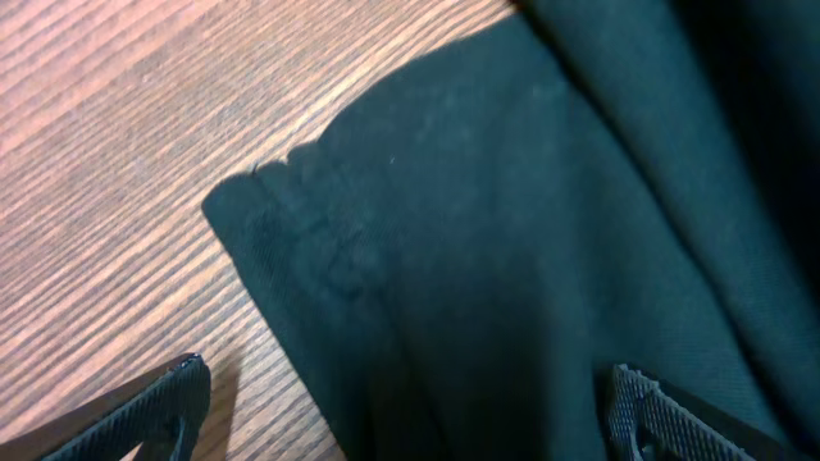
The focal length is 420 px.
Must the jaws be moved left so they line up with the black garment at (x=531, y=228)? Return a boolean.
Answer:
false
Forward gap along the approach axis between gripper tips and the black garment at (x=531, y=228)? [cm] Digits only.
Answer:
4
